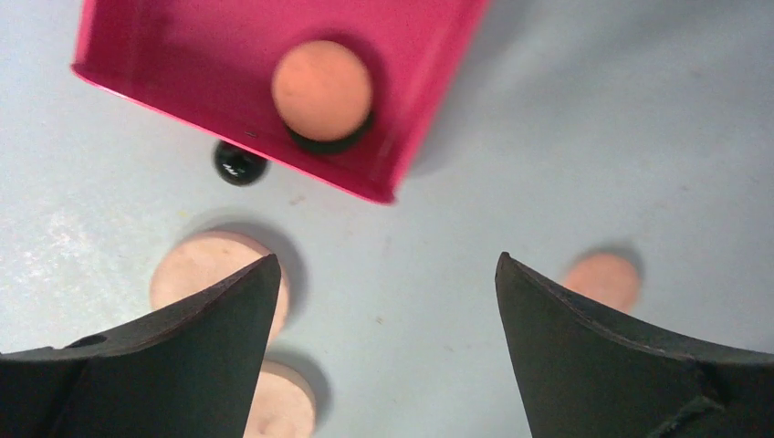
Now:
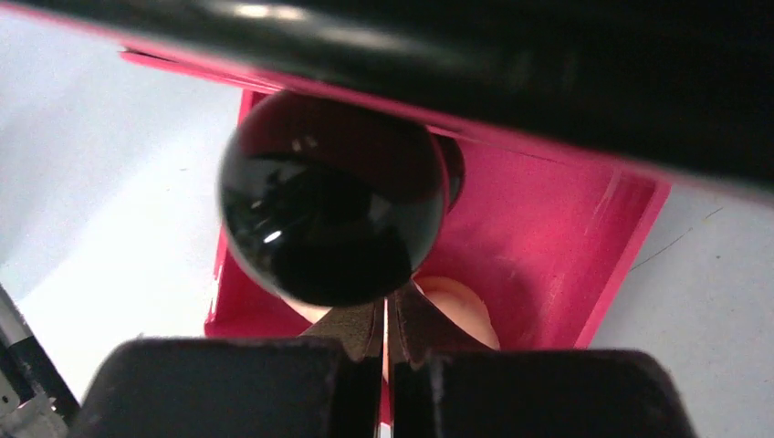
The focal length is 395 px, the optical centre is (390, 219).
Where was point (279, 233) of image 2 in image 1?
out of view
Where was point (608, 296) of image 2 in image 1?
[461, 43]
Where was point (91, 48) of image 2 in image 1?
out of view
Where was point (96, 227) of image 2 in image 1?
out of view
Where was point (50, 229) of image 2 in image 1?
out of view
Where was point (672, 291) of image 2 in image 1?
[505, 78]
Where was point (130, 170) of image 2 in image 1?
out of view
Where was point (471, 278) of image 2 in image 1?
[353, 51]
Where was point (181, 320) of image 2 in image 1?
[26, 96]
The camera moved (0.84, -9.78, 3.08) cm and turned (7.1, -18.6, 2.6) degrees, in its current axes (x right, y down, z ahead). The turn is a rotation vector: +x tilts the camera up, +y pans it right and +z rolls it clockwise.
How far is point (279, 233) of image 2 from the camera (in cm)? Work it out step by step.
Same point in image 1: out of view, so can't triangulate
Depth ≈ 4.6 cm
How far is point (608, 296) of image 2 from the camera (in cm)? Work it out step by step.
Same point in image 1: (461, 43)
Lens distortion: small
With the camera's turn undone = (461, 43) rotated by (-7.1, 18.6, -2.6) degrees = (592, 77)
Disparity in y = 77 − 296 = -219 px
Pixels from centre = 77 − 219 = -142 px
Depth = (focal length × move down − pixels from centre × move ahead) / disparity = (395 × (-9.78) − (-142) × 3.08) / (-219) = (-3863.1 − (-437.36)) / (-219) = -3425.74 / (-219) = 15.6 cm
